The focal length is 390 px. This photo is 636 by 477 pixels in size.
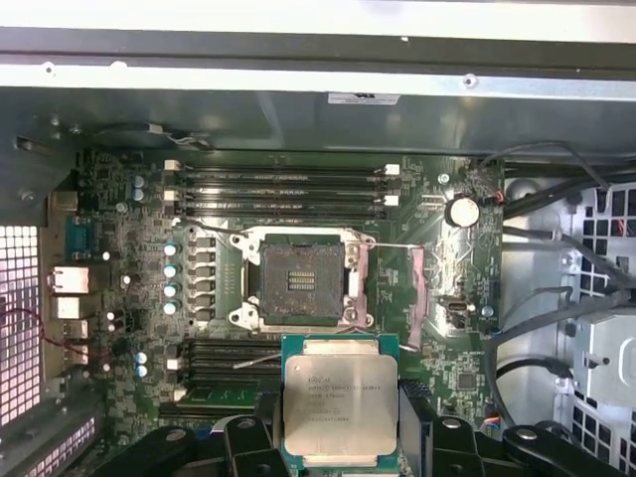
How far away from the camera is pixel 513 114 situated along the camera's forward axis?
17.2 centimetres

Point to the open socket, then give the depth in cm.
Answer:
[299, 279], 28.1 cm

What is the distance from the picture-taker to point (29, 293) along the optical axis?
0.237 m

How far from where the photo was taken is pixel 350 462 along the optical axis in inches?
5.74

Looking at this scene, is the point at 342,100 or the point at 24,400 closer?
the point at 342,100

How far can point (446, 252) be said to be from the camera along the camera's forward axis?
0.930 ft

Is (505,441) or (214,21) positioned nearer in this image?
(505,441)

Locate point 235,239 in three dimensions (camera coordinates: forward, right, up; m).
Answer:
(0.280, -0.059, 0.002)

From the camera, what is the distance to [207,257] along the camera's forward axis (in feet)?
0.903

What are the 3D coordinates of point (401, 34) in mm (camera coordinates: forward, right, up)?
(128, 28, 69)

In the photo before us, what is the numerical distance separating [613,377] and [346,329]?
6.17 inches

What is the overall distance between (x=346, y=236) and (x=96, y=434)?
0.744 feet

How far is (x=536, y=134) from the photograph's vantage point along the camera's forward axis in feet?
0.705

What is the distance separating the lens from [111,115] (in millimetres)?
201

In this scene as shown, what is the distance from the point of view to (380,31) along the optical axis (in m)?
0.128

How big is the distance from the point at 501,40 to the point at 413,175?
6.03 inches

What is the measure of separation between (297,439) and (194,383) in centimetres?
16.1

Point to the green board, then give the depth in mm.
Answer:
(120,199), 281 mm

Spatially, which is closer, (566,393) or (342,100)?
(342,100)
